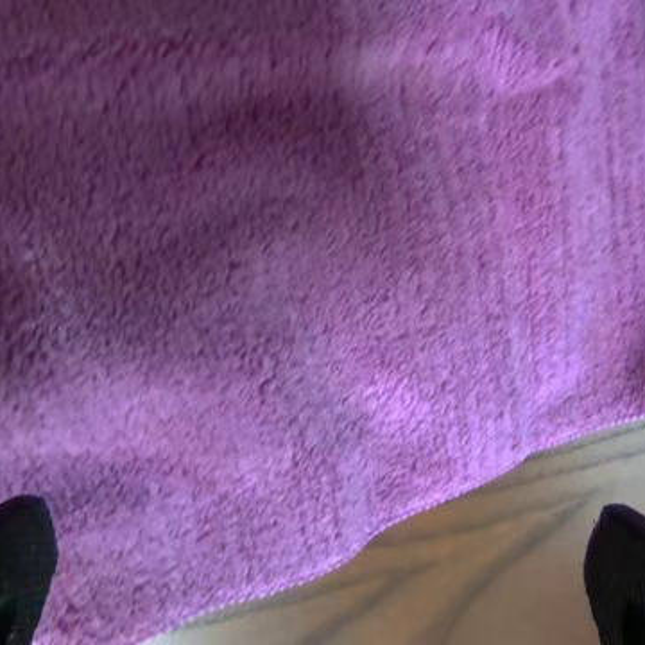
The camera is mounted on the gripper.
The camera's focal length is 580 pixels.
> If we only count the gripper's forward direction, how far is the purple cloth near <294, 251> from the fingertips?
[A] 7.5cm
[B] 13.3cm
A
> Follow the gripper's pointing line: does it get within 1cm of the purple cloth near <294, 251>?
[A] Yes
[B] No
B
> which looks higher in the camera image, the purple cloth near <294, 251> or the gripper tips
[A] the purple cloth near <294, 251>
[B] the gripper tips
A
